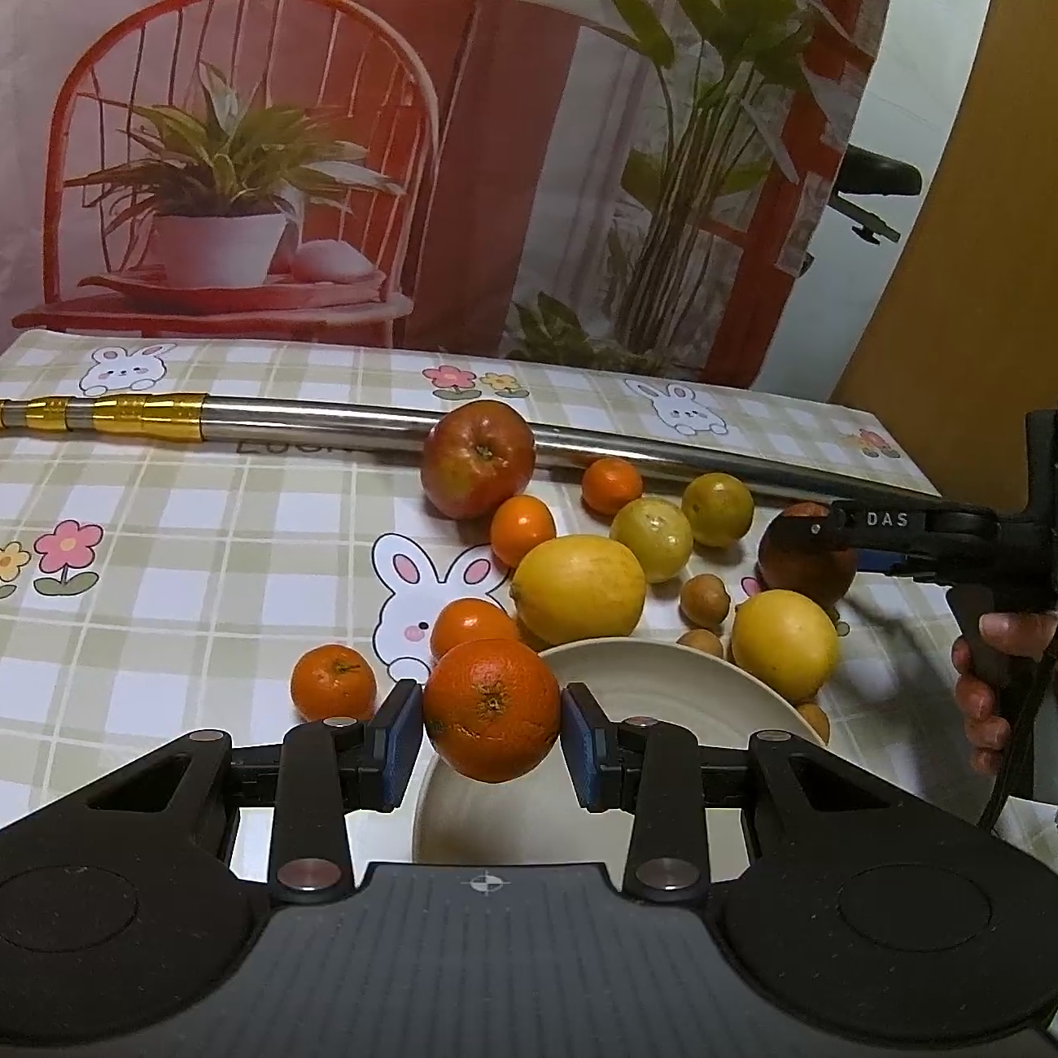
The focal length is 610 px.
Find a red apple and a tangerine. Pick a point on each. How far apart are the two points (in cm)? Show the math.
Red apple: pixel (479, 456), depth: about 30.6 cm
Tangerine: pixel (524, 523), depth: about 30.8 cm
Gap in the image plane: about 4.1 cm
Depth gap = 30.8 - 30.6 = 0.2 cm
Total distance = sqrt(gap in the image plane^2 + depth gap^2) = sqrt(4.1^2 + 0.2^2) = 4.1 cm
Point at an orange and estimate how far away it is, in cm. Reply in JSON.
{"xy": [488, 696], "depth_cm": 14.1}
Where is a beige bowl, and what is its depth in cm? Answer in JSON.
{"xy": [524, 820], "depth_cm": 22.1}
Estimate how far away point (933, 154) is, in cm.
68.1
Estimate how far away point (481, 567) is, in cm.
32.1
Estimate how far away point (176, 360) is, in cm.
41.3
